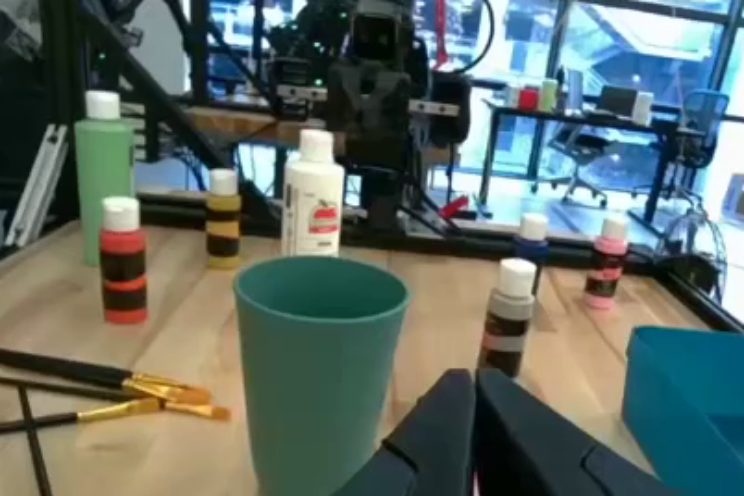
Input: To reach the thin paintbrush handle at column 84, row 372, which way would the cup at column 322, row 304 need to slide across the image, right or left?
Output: left
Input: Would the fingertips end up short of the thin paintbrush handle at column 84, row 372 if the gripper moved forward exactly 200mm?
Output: yes
